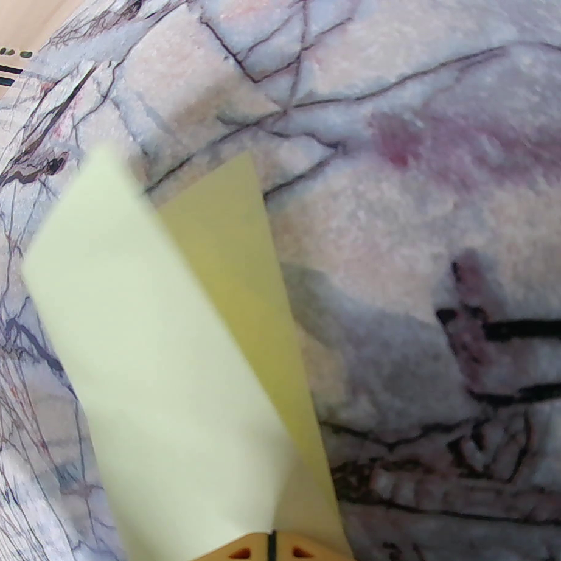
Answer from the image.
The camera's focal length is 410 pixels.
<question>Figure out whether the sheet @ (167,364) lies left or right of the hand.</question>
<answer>left</answer>
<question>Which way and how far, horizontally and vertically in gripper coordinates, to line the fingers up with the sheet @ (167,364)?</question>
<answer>3.3 centimeters to the left; 2.1 centimeters up</answer>
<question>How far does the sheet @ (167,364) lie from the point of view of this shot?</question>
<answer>11.3 centimeters</answer>
